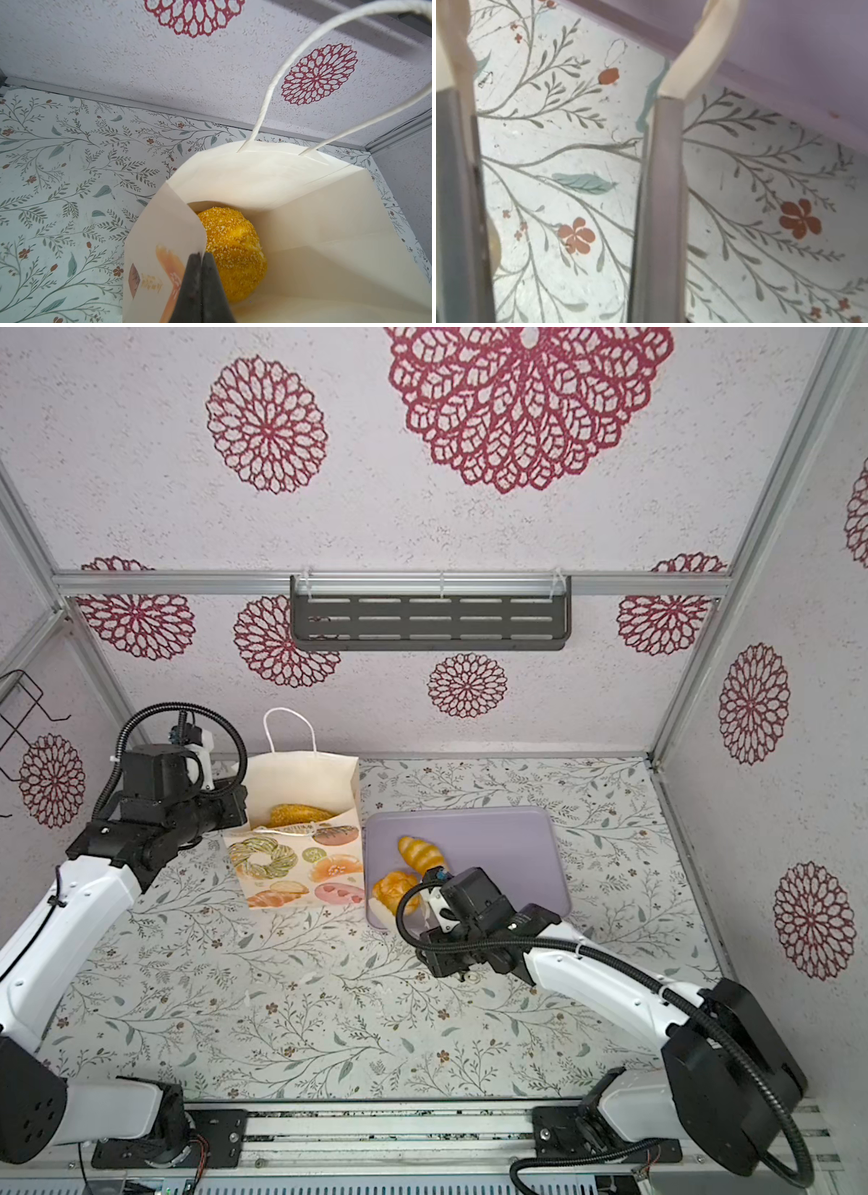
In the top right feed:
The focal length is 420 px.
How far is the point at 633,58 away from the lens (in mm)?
181

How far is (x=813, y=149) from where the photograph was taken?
0.584 feet

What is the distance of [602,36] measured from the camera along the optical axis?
181 millimetres

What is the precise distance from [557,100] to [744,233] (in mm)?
92

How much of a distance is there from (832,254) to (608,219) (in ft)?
0.28

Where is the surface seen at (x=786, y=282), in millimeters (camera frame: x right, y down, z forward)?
(48, 41, 182)

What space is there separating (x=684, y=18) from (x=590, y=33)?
0.04 meters

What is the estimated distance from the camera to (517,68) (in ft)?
0.61

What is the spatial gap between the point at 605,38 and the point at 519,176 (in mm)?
70

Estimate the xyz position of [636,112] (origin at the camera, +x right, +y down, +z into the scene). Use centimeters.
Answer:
(-0.8, -2.1, 18.2)

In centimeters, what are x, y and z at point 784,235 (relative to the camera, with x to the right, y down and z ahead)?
(4.8, 2.5, 18.1)

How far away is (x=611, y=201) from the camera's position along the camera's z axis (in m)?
0.18

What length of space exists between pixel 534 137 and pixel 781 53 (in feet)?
0.35

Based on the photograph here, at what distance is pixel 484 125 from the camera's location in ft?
0.62

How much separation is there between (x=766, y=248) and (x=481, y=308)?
0.13 meters

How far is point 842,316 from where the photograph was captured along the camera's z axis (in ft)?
0.59

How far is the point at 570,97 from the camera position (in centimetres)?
18.4

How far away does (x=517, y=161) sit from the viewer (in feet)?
0.61
